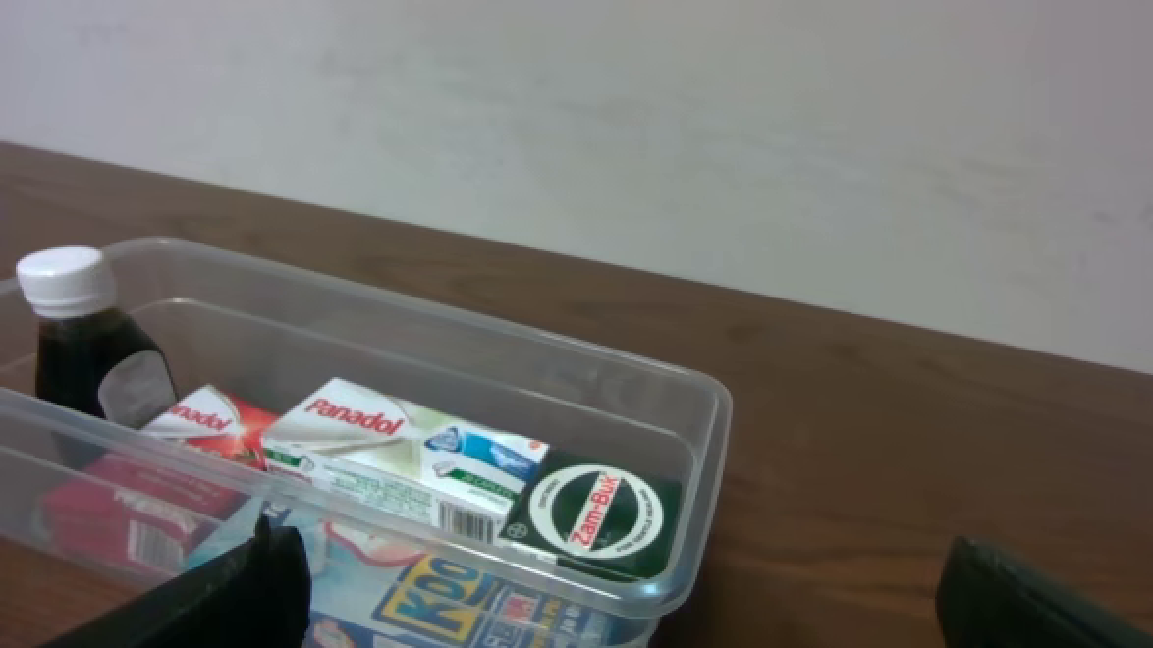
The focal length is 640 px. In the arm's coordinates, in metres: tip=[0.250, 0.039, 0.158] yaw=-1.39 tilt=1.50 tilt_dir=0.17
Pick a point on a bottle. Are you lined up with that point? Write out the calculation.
Bottle: pixel (103, 372)
Going straight down, the gripper lands: below the picture
Error right in the picture: about -0.227 m
Error up in the picture: about 0.176 m
Picture right, in the arm's axes = (cos(yaw), sin(yaw)) = (cos(-1.39), sin(-1.39)) = (0.180, -0.984)
Picture up, in the arm's axes = (-sin(yaw), cos(yaw)) = (0.984, 0.180)
Move = error right * picture right + error up * picture up = -0.227 * (0.180, -0.984) + 0.176 * (0.984, 0.180) = (0.132, 0.255) m
Target = tip + move = (0.250, 0.039) + (0.132, 0.255) = (0.382, 0.294) m
Length of the move = sqrt(0.132^2 + 0.255^2) = 0.287 m
Lined up (within 0.02 m)? 0.287 >= 0.02, so no
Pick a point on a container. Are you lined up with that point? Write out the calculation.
Container: pixel (264, 326)
Going straight down, the gripper lands: below the picture
Error right in the picture: about -0.182 m
Error up in the picture: about 0.229 m
Picture right, in the arm's axes = (cos(yaw), sin(yaw)) = (cos(-1.39), sin(-1.39)) = (0.180, -0.984)
Picture up, in the arm's axes = (-sin(yaw), cos(yaw)) = (0.984, 0.180)
Move = error right * picture right + error up * picture up = -0.182 * (0.180, -0.984) + 0.229 * (0.984, 0.180) = (0.193, 0.220) m
Target = tip + move = (0.250, 0.039) + (0.193, 0.220) = (0.443, 0.259) m
Length of the move = sqrt(0.193^2 + 0.220^2) = 0.293 m
Lined up (within 0.02 m)? 0.293 >= 0.02, so no
